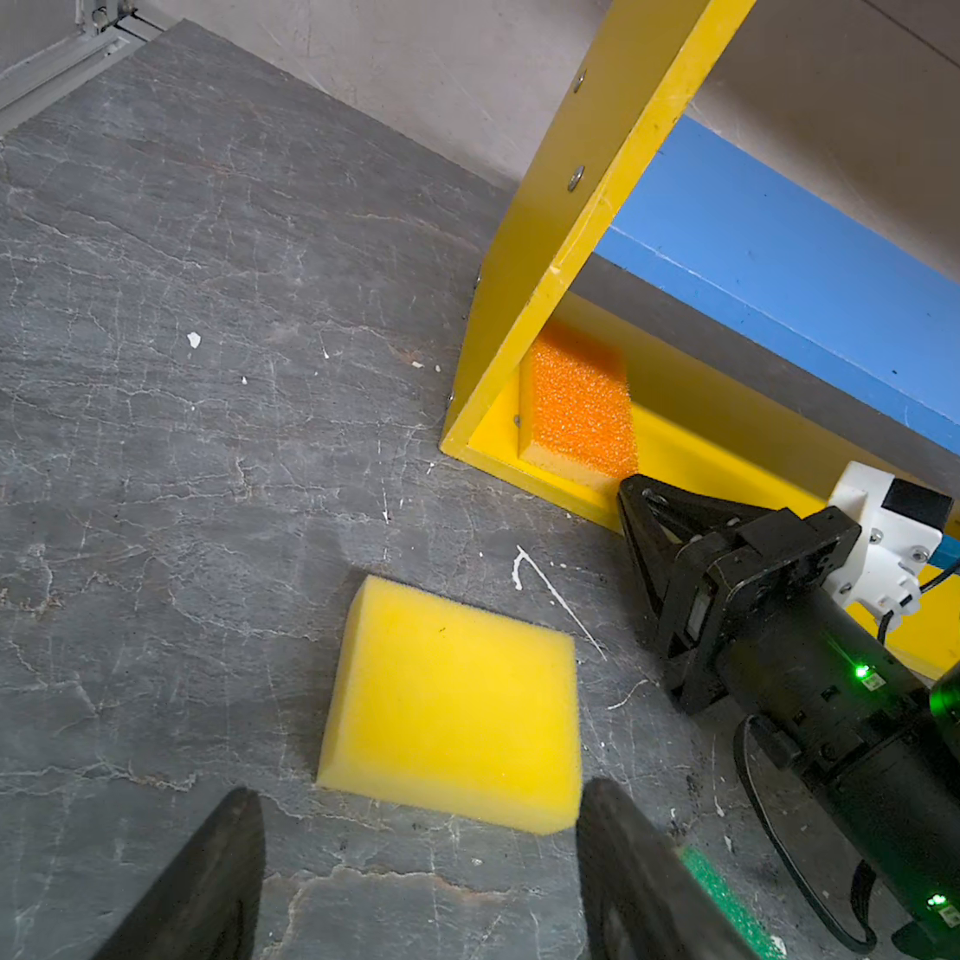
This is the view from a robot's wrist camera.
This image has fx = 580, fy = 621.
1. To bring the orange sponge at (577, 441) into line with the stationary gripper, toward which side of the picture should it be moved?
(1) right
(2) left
(2)
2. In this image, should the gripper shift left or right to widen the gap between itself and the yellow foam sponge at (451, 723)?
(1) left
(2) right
(1)
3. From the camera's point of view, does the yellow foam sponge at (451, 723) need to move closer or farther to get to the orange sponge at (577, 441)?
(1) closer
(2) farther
(2)
